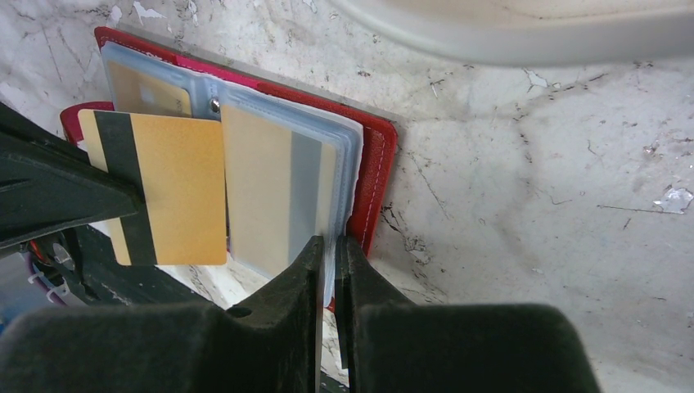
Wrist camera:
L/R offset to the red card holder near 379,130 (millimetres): 17 to the right
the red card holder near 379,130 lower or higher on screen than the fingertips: higher
